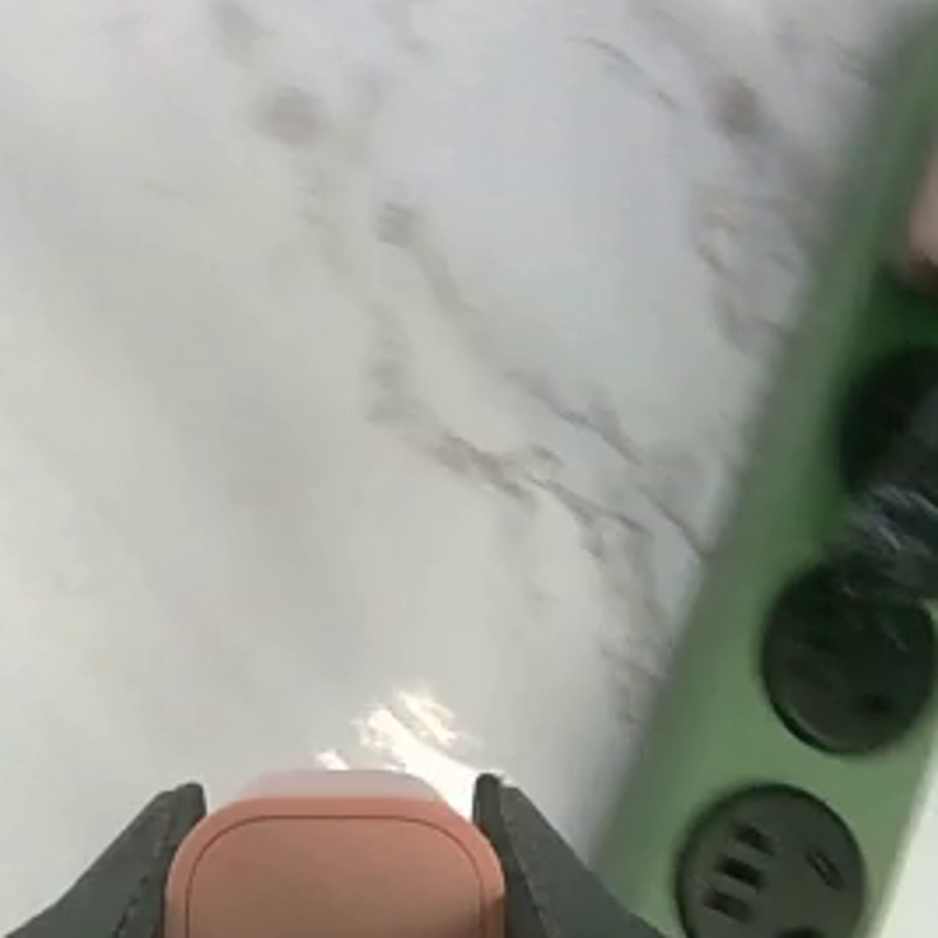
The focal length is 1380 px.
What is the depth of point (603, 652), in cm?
27.5
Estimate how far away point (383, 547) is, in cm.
27.0
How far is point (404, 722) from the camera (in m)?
0.266
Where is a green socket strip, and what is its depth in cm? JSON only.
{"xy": [712, 743], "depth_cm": 24.9}
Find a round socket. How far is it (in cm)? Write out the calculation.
Pixel: (768, 866)
Endpoints: (680, 887), (866, 887)
Apparent size = 866 − 680 = 186 px
Actual size ≈ 3.5 cm
Distance from the camera = focal length × actual size ÷ apparent size = 1380 × 3.5 ÷ 186 = 26.0 cm
